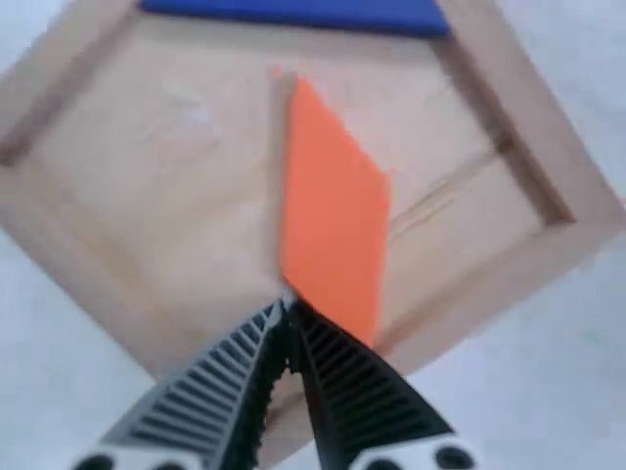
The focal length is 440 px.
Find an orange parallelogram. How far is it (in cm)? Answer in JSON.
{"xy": [333, 206], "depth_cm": 11.1}
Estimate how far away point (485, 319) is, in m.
0.117
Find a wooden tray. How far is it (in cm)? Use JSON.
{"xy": [562, 166], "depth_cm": 10.6}
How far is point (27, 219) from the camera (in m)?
0.116
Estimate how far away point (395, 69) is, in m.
0.102
